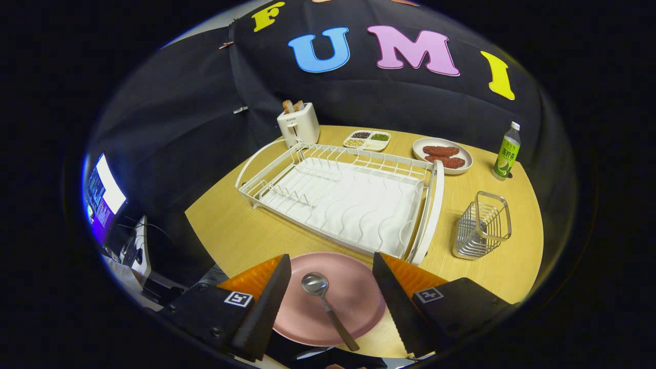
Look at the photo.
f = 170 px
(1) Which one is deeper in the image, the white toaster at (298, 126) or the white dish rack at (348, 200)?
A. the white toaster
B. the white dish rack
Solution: A
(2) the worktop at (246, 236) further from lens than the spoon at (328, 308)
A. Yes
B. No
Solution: A
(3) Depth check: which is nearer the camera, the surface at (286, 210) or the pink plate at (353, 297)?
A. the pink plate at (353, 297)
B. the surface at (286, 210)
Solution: A
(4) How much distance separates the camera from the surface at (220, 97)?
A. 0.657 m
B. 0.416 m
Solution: A
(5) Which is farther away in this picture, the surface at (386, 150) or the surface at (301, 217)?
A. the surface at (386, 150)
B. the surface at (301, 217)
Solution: A
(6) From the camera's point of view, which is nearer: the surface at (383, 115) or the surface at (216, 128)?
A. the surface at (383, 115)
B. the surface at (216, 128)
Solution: A
